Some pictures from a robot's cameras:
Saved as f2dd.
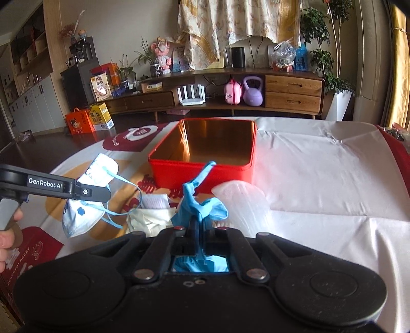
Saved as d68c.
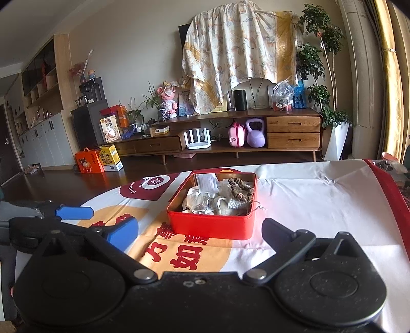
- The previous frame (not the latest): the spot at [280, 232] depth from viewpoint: 238 mm
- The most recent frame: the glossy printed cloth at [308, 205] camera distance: 410 mm
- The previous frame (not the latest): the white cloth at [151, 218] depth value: 248 mm
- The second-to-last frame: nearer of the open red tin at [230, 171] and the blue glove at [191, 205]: The blue glove
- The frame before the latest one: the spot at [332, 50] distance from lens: 1070 mm
